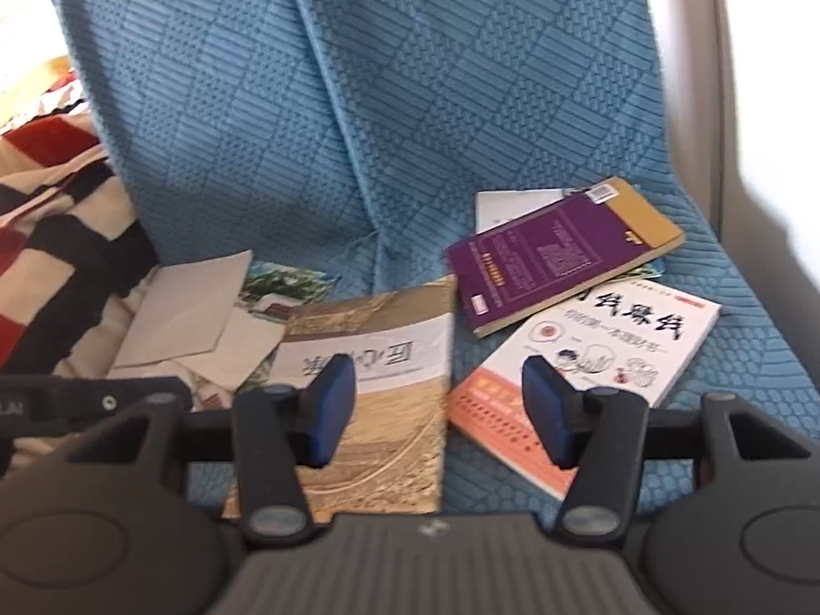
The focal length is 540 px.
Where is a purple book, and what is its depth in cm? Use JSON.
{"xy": [536, 259], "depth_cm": 52.2}
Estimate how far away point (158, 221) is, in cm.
69.8
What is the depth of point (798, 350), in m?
0.475
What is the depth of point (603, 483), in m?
0.064
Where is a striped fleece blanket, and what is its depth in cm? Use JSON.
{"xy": [24, 259], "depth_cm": 55.9}
